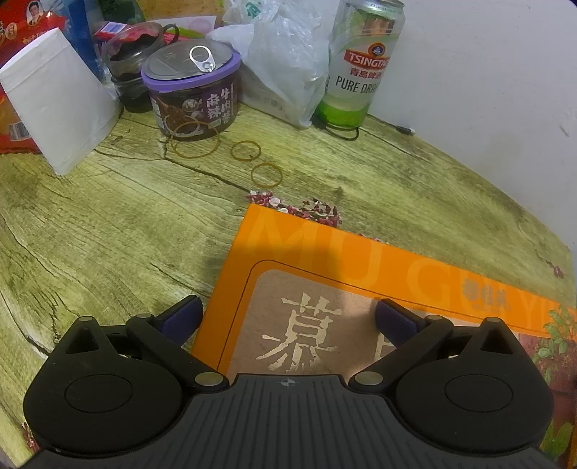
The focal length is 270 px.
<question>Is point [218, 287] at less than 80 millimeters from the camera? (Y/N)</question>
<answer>N</answer>
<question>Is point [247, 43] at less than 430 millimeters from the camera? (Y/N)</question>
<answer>Y</answer>
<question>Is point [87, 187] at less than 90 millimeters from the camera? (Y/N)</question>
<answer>N</answer>
